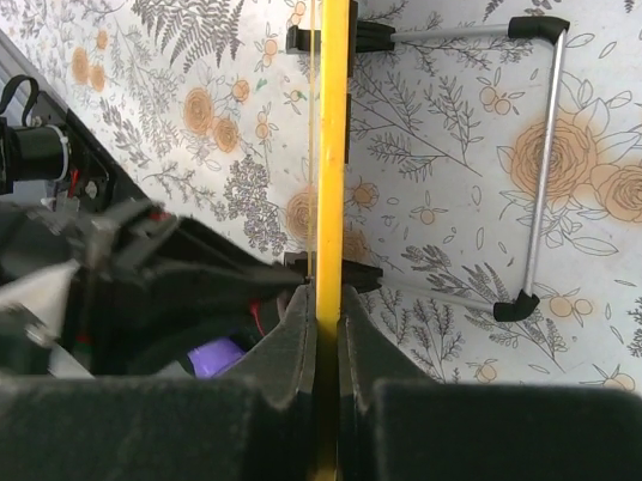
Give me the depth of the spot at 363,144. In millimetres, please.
That's 307 mm.
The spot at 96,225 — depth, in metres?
0.18 m or so.
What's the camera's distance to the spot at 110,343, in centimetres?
Approximately 19 cm.
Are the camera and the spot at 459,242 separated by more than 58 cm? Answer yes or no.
No.
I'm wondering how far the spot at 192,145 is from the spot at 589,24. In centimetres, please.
I'd say 32 cm.
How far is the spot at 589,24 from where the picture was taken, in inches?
9 in, roughly.
